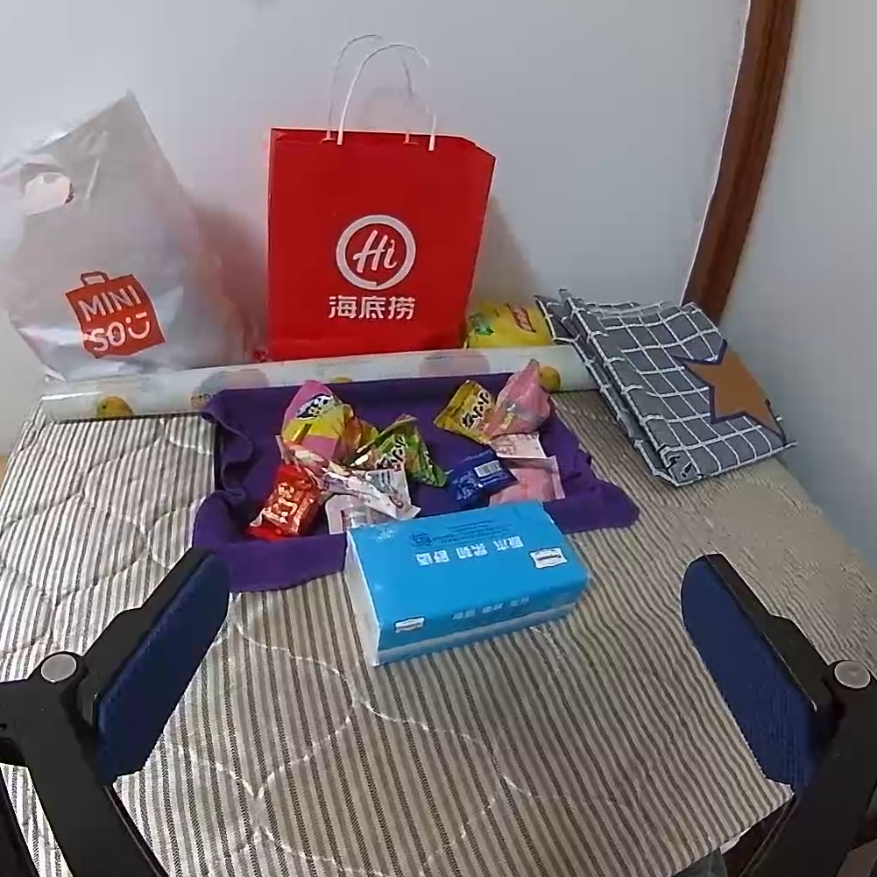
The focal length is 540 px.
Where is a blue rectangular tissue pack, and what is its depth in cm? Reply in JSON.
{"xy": [442, 581], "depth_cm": 33.9}
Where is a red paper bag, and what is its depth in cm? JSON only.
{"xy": [374, 217], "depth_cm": 53.3}
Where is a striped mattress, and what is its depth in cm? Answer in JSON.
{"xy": [505, 787], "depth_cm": 27.3}
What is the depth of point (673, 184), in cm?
76.0
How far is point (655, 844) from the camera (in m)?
0.238
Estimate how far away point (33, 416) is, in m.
0.468
